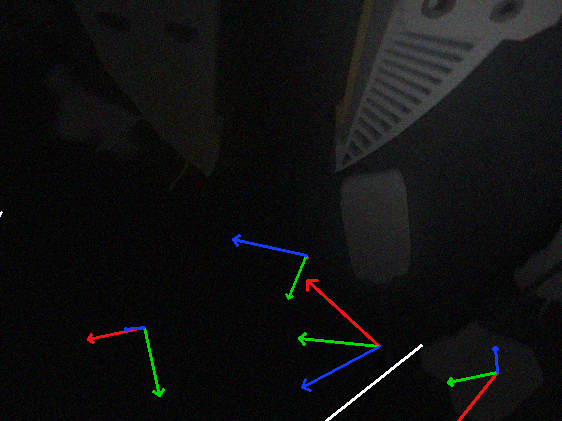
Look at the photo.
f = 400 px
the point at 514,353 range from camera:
0.223 m
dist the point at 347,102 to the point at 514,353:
0.195 m
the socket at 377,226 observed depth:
0.188 m
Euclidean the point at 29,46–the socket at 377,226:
0.151 m
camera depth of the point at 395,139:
0.190 m
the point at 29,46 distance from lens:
0.131 m
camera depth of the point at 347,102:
0.100 m
